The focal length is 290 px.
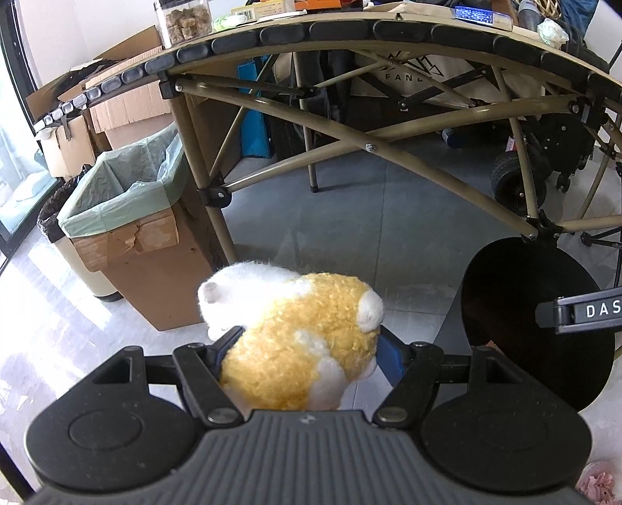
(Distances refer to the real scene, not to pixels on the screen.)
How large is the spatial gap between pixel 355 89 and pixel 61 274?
1.129 meters

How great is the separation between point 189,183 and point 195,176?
0.295 feet

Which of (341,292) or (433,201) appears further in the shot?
(433,201)

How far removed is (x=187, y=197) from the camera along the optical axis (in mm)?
394

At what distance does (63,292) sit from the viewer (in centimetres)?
69.7

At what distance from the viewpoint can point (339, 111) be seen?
0.685m

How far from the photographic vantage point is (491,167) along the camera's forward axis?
2.780ft

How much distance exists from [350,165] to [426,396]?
91.8 centimetres

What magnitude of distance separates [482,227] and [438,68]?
427 mm

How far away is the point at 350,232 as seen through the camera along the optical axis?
0.713 meters

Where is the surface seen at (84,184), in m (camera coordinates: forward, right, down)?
(0.402, -0.415, -0.136)

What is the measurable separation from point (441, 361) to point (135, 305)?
570mm

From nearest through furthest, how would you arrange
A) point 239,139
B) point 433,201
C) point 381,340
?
point 381,340 → point 433,201 → point 239,139

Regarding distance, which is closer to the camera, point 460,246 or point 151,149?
point 151,149

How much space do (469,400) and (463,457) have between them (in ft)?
0.072

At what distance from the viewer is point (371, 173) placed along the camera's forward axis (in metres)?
0.874

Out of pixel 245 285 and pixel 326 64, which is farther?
pixel 326 64

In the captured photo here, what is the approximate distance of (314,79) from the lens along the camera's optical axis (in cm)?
61.6

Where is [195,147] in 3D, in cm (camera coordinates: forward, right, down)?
(30.0, -13.2, -12.9)

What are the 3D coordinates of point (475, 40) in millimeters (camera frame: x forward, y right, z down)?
(94, 81, -107)

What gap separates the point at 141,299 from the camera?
0.490m

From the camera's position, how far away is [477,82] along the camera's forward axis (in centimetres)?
51.8

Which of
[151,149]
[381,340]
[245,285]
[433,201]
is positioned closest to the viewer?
[381,340]
